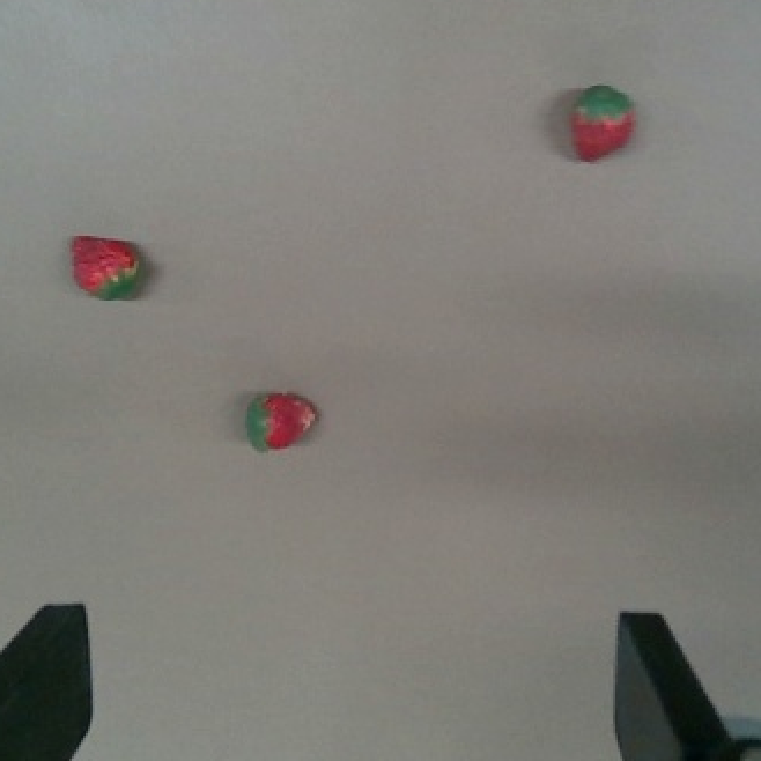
Operator: How far is it, along the gripper's heading, from the fingertips to the strawberry near <602, 123>? A rough figure will do. Use a full sentence.
Robot: To be level with the strawberry near <602, 123>, the gripper must still advance 29 centimeters.
Operator: What side-to-side motion aligns the claw with the strawberry near <602, 123>? A rough figure will do. Use a full sentence.
Robot: To be in line with the strawberry near <602, 123>, the fingertips should slide 10 centimeters to the right.
Operator: up or down in the picture so the gripper points at the strawberry near <602, 123>
Use a full sentence.
Robot: Going by the hand-eye camera, the hand must shift toward the strawberry near <602, 123> up.
